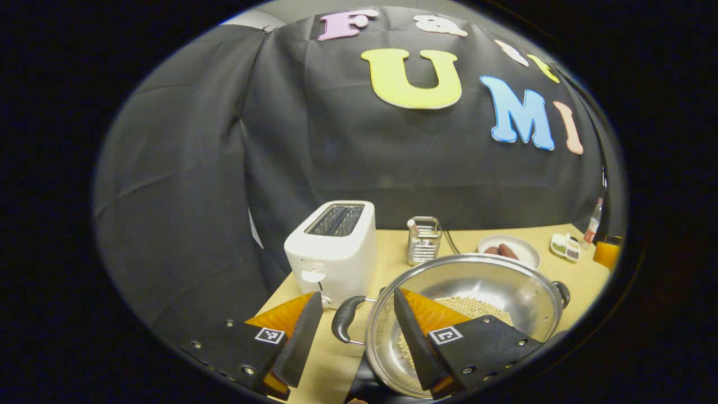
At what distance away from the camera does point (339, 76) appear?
0.456 metres

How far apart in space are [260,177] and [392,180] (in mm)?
494

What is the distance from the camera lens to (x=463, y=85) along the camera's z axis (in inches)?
15.42

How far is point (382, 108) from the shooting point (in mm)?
483

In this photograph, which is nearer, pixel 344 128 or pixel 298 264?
pixel 298 264

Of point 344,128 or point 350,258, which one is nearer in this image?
point 350,258

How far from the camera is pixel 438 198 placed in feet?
1.898

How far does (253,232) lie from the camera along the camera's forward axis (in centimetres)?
69.6

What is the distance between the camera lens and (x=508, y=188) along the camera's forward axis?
1.673 ft

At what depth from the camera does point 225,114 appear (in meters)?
0.454

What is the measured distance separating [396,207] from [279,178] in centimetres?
43.8

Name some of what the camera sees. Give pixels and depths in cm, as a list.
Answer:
- pot (493,281): 20.0 cm

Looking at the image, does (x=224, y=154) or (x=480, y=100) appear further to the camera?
(x=224, y=154)

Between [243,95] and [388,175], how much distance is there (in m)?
0.708

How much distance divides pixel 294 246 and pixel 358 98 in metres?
0.524

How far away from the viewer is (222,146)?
0.479 metres

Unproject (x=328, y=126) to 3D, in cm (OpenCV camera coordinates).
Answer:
(-10.1, -29.2, 52.8)

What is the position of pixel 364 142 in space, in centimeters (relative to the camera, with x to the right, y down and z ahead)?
(1.6, -22.6, 53.5)
